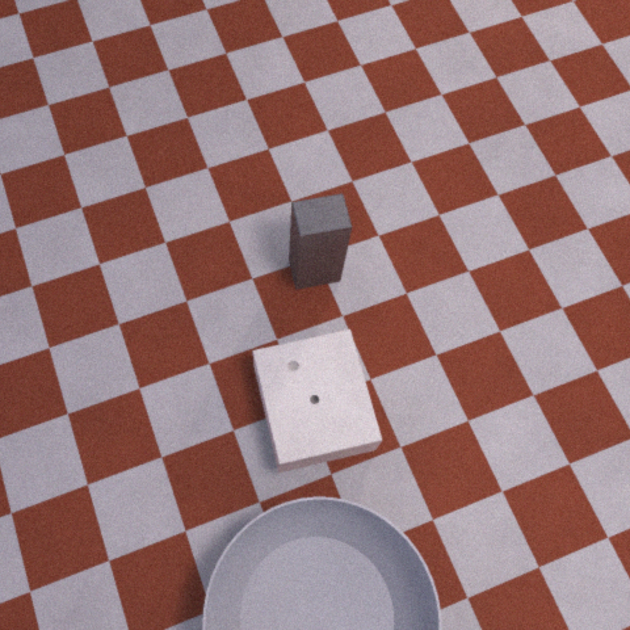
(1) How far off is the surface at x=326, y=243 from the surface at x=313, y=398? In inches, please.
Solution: 4.5
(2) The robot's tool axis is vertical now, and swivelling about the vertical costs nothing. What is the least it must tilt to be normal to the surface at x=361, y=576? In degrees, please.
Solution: 0
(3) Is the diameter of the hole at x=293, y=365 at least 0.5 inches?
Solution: no
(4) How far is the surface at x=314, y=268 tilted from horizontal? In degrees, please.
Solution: 90
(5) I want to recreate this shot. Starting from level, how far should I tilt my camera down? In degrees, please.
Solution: 68
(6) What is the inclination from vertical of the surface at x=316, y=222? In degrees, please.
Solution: 90
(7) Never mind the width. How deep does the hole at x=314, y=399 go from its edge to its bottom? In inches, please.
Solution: 0.5
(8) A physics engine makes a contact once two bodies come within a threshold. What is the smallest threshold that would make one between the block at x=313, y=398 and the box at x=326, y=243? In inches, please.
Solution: 2.2
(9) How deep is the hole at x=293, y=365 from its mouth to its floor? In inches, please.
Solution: 0.2
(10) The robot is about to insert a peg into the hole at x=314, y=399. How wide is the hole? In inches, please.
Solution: 0.3
